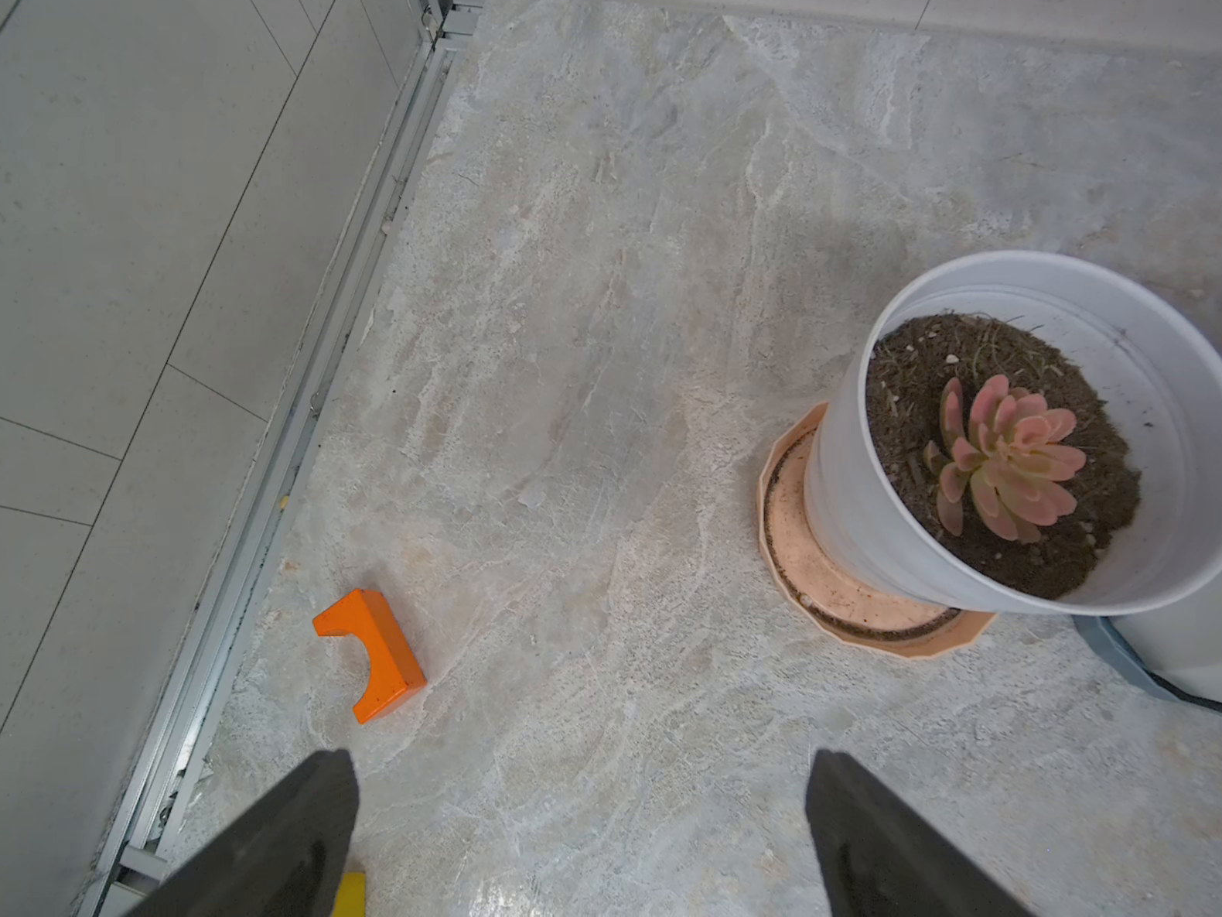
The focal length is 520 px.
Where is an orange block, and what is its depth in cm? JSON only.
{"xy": [363, 618], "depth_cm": 27.4}
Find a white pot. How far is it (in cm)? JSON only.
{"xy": [1162, 380], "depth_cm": 19.9}
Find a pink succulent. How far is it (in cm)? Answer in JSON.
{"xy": [1012, 467], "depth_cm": 20.1}
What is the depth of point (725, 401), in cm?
32.4
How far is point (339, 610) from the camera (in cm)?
27.6
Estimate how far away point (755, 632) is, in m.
0.288
